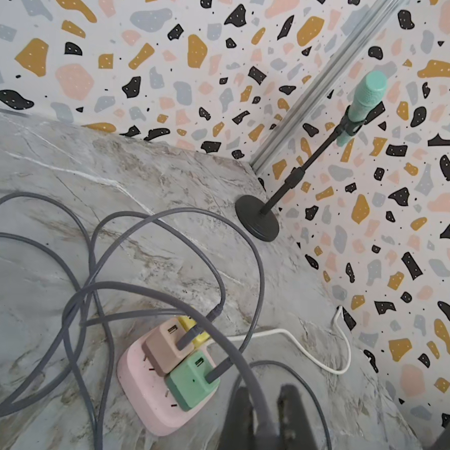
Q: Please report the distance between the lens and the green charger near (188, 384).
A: Depth: 346 millimeters.
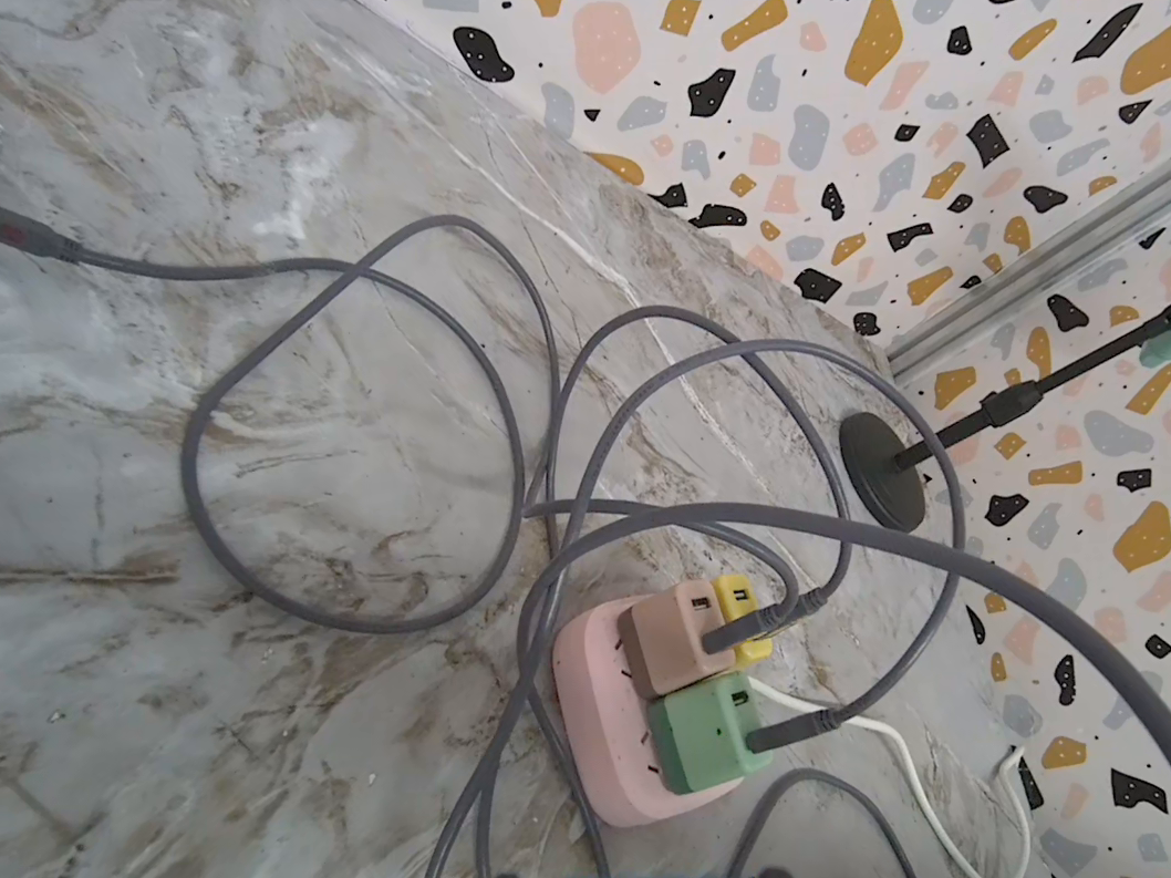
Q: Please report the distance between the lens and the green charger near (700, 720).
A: Depth: 329 millimeters.
